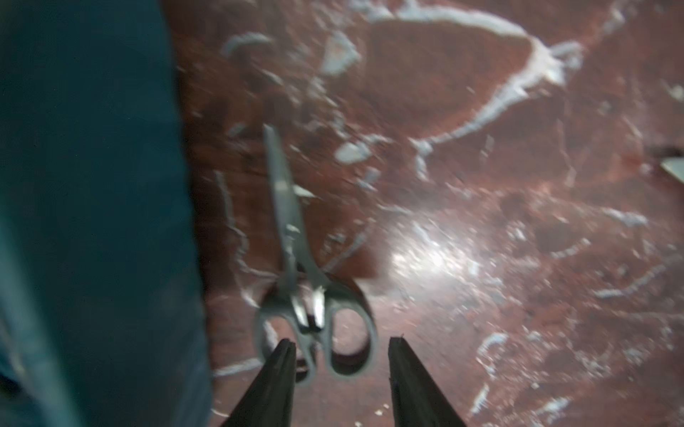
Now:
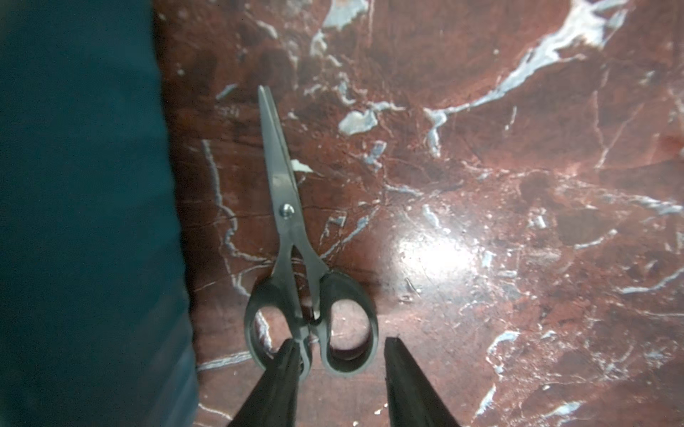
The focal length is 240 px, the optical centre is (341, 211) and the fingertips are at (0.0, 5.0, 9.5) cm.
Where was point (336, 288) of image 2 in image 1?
[336, 298]
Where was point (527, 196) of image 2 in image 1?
[505, 212]
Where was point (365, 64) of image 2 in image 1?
[357, 103]
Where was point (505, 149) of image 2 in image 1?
[483, 172]
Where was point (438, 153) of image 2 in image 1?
[424, 177]
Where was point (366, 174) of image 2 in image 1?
[361, 196]
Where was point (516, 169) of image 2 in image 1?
[494, 189]
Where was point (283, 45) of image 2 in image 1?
[286, 90]
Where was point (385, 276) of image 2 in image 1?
[382, 286]
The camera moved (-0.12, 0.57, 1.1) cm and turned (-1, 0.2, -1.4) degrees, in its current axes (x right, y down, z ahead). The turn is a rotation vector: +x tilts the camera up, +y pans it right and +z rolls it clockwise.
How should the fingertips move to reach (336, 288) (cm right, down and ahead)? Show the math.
In image 1: (336, 298)
Lens distortion: small
Without the rotation = (336, 298) rotated by (1, -0.2, 1.4) degrees = (333, 293)
Disparity in y = 293 − 288 = 5 px, too small to triangulate
Depth by eye ≈ 9.9 cm
Right of the camera ≈ -0.2 cm
Down from the camera ≈ 3.0 cm
Offset = (right, down, depth) − fingertips = (-0.2, 3.0, 9.9) − (0.0, 5.0, 9.5) = (-0.2, -2.0, 0.4) cm
Between the fingers? maybe
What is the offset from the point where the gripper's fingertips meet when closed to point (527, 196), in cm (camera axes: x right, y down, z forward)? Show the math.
In image 1: (505, 212)
Lens distortion: small
Without the rotation = (505, 212) rotated by (1, -0.2, 1.4) degrees = (504, 212)
Disparity in x = 504 − 527 = -23 px
Pixels from centre = 504 − 341 = 163 px
Depth = (focal length × move right − pixels from centre × move ahead) ÷ disparity = (240 × (-0.12) − 163 × 1.1) ÷ (-23) = (-28.8 − 179.3) ÷ (-23) = -208.1 ÷ (-23) = 9.0 cm
Right of the camera = (x − centre x) × depth ÷ focal length = (527 − 341) × 9.0 ÷ 240 = 7.0 cm
Down from the camera = (y − centre y) × depth ÷ focal length = (196 − 211) × 9.0 ÷ 240 = -0.6 cm
Offset = (right, down, depth) − fingertips = (7.0, -0.6, 9.0) − (0.0, 5.0, 9.5) = (7.0, -5.6, -0.5) cm
Between the fingers? no
